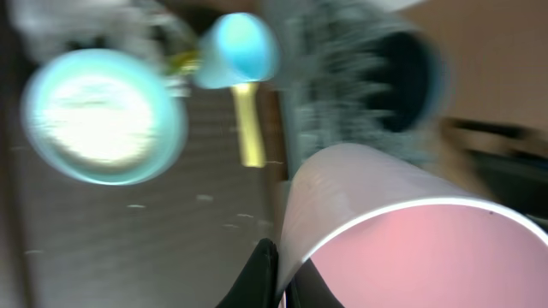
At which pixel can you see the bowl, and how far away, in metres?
(104, 115), 0.269 metres

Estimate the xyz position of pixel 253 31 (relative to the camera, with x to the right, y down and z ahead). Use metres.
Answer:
(-0.026, -0.146, 0.328)

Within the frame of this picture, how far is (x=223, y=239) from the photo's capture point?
0.37 meters

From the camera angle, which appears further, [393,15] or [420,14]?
[420,14]

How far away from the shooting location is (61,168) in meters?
0.25

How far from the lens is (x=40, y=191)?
0.24m

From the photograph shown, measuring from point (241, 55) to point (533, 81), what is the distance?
76.0cm

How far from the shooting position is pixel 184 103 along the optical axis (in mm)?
340

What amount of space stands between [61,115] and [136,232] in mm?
134

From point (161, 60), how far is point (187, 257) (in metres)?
0.22

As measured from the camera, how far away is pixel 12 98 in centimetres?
22.8

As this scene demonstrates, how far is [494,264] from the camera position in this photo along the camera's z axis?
0.325 ft

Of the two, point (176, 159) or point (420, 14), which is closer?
point (176, 159)

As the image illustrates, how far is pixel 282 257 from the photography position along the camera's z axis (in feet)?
0.26

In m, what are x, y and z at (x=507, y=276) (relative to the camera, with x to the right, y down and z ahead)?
(0.081, 0.043, 0.097)

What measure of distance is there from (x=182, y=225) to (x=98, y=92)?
6.63 inches

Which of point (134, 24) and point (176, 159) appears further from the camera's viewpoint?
point (176, 159)

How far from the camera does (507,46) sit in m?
0.71
